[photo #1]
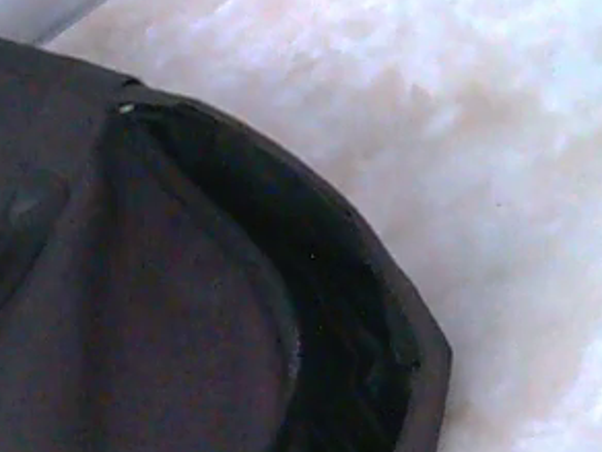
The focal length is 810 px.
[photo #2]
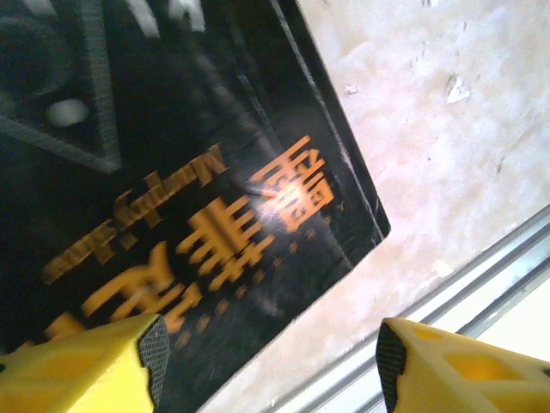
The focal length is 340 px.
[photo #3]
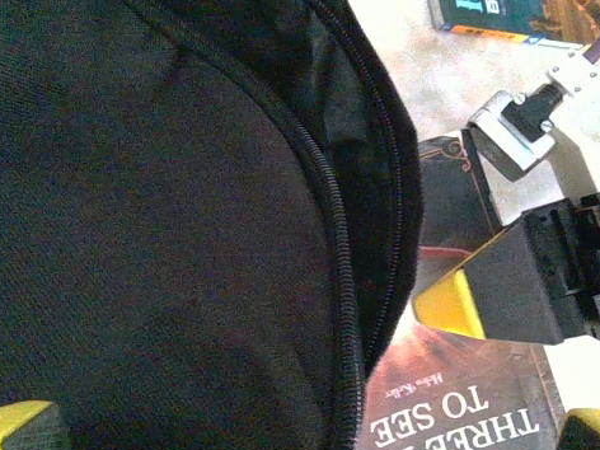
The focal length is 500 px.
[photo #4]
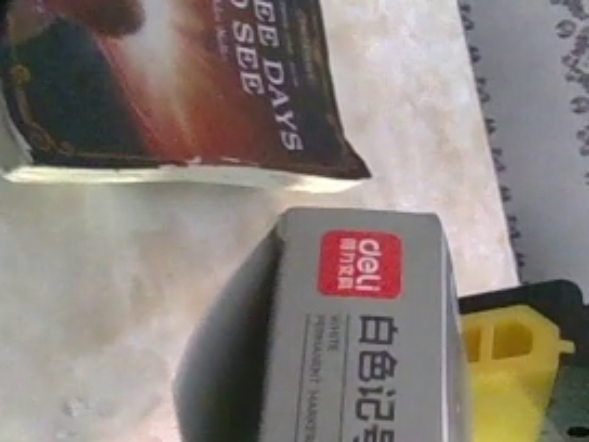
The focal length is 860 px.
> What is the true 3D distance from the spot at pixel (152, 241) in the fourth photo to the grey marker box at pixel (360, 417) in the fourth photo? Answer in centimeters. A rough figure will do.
about 22 cm
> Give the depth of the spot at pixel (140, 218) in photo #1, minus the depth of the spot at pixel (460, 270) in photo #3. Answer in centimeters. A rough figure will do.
8 cm
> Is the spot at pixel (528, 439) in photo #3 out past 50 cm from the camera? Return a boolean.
false
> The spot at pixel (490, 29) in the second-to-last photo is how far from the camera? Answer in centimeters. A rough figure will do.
about 37 cm
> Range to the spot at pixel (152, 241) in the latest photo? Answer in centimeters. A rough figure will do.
about 35 cm
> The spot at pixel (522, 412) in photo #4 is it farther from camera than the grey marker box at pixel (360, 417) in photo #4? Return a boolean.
true
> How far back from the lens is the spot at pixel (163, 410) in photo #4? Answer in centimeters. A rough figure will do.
about 34 cm
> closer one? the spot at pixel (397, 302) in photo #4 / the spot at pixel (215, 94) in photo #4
the spot at pixel (397, 302) in photo #4
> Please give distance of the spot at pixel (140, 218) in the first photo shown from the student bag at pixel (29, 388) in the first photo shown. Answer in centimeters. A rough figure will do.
about 8 cm
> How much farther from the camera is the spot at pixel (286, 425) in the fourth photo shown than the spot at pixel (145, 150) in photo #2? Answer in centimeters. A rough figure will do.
5 cm
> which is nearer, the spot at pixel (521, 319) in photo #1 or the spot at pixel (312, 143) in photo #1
the spot at pixel (521, 319) in photo #1
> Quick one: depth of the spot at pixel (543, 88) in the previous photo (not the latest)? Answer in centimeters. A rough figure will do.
about 24 cm
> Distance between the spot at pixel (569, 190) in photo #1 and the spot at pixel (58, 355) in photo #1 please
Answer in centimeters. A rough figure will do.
about 20 cm
